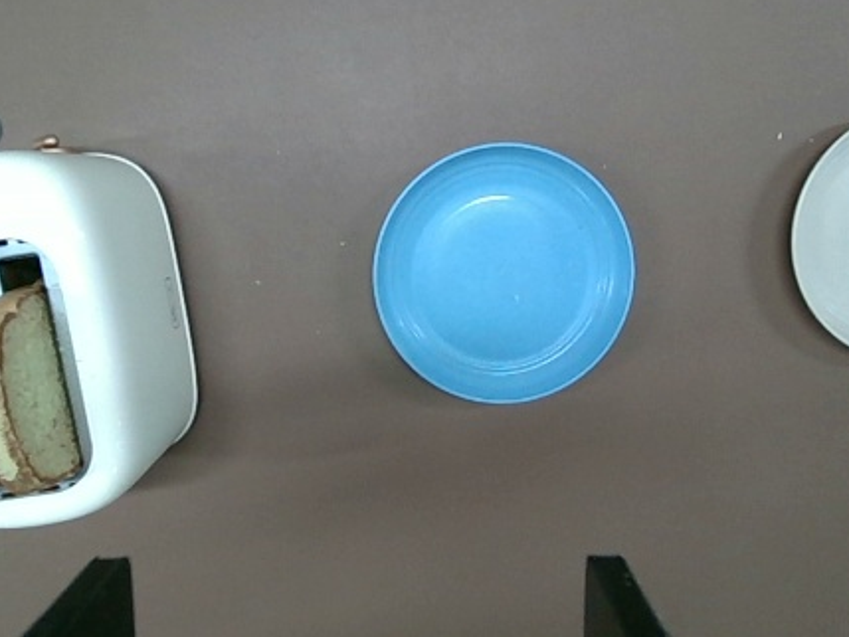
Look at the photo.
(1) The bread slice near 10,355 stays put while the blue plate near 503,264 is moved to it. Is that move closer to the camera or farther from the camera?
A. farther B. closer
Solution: B
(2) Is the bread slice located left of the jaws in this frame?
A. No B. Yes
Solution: B
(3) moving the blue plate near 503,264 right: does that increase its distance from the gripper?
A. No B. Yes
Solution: B
